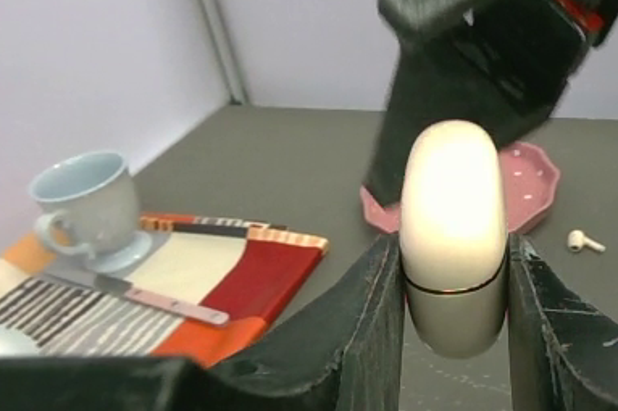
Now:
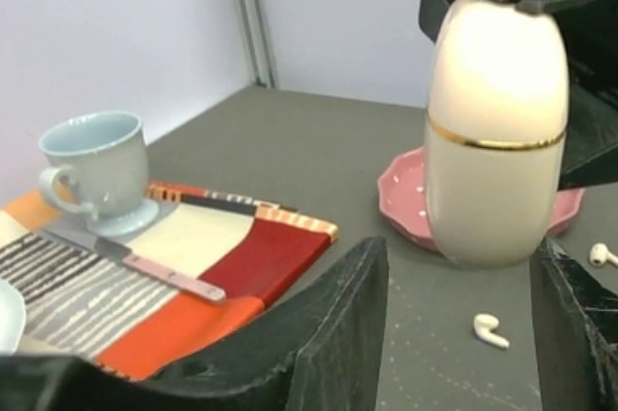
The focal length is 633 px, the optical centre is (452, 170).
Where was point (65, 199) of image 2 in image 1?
[61, 242]
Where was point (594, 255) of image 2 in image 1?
[571, 242]
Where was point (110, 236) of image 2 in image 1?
[108, 272]
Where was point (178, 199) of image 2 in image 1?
[170, 228]
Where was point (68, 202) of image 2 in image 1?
[65, 245]
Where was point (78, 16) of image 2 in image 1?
[49, 60]
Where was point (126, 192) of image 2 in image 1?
[119, 228]
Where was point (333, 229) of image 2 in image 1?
[323, 243]
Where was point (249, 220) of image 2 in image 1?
[241, 241]
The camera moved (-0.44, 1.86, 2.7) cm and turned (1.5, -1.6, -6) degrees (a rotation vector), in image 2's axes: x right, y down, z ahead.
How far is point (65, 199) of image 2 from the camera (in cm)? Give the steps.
In image 1: (61, 242)
Lens distortion: small
Corrected for the turn = (61, 242) rotated by (-1.5, 1.6, 6) degrees = (78, 218)
Parallax in y = 218 - 199 = 19 px
Pixels from centre = 218 - 170 = 48 px
Depth = (focal length * move down - pixels from centre * move ahead) / parallax = (633 * 1.86 - 48 * 2.7) / 19 = (1177.38 - 129.6) / 19 = 1047.78 / 19 = 55.1 cm
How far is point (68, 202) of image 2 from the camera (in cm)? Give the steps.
In image 1: (65, 245)
Lens distortion: small
Corrected for the turn = (65, 245) rotated by (-1.5, 1.6, 6) degrees = (81, 221)
Parallax in y = 221 - 202 = 19 px
Pixels from centre = 221 - 170 = 51 px
Depth = (focal length * move down - pixels from centre * move ahead) / parallax = (633 * 1.86 - 51 * 2.7) / 19 = (1177.38 - 137.7) / 19 = 1039.68 / 19 = 54.7 cm
